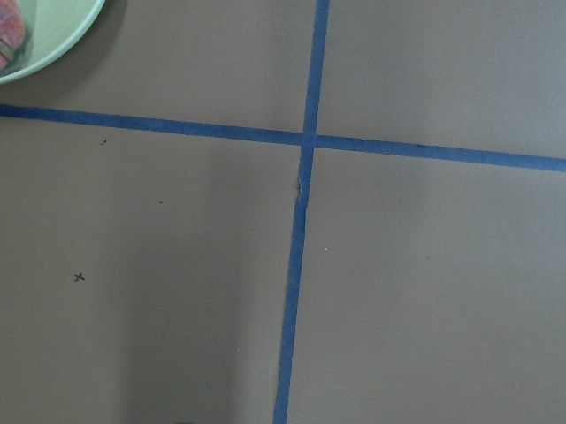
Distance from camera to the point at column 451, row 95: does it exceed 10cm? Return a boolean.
true
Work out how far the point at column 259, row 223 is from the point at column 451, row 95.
I get 18cm.
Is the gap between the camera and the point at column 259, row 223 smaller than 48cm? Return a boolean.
true
